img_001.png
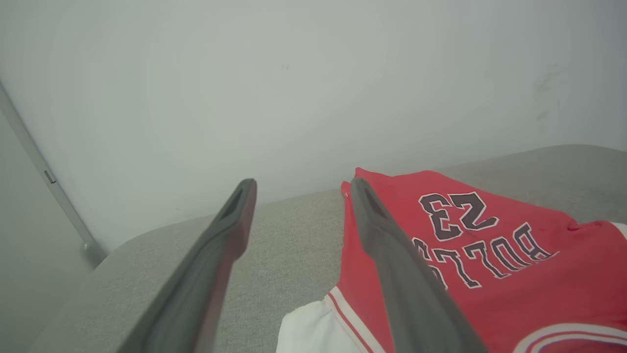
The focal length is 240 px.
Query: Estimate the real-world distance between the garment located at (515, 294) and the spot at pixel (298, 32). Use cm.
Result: 59.1
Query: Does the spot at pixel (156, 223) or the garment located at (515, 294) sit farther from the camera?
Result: spot at pixel (156, 223)
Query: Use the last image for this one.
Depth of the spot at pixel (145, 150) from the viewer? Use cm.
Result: 60.4
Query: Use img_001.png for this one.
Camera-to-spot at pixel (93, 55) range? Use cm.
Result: 51.0
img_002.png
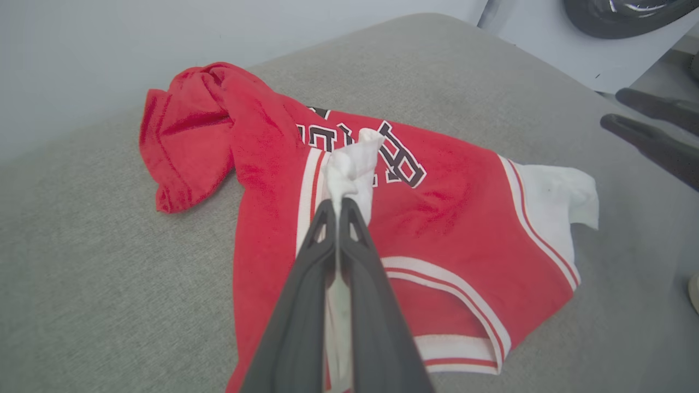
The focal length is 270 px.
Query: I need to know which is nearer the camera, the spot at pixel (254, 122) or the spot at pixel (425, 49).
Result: spot at pixel (254, 122)
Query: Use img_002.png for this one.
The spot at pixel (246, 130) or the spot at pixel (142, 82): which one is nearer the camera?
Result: spot at pixel (246, 130)
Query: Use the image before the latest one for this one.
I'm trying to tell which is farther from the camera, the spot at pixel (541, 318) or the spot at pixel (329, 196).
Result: spot at pixel (329, 196)
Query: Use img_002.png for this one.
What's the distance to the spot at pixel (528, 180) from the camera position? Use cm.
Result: 23.3
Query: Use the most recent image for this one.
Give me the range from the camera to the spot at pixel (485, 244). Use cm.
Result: 20.7
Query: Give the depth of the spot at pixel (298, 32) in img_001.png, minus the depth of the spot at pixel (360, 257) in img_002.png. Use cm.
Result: 47.1
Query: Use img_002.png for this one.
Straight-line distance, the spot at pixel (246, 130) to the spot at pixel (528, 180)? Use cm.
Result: 24.8
